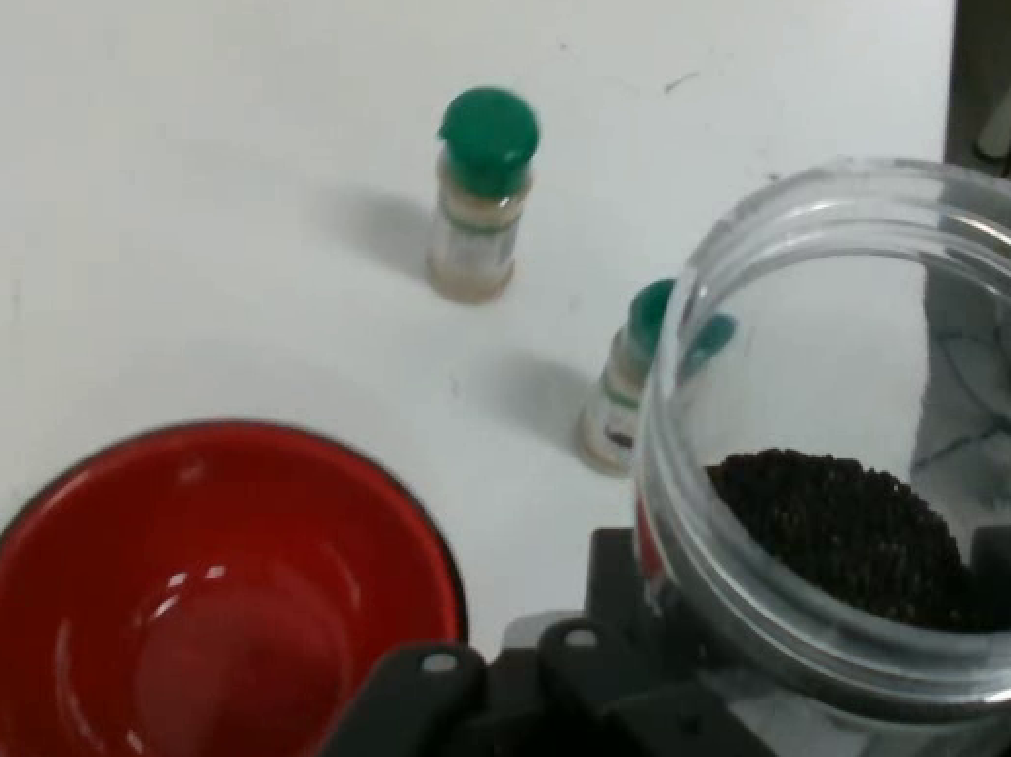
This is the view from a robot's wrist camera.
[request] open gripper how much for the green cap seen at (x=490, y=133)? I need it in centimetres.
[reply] 3.4cm
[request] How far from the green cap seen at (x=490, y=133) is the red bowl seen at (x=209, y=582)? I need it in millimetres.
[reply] 197mm
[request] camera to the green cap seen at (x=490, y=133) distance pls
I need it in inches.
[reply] 17.3in
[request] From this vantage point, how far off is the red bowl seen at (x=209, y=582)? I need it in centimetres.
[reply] 44.1cm
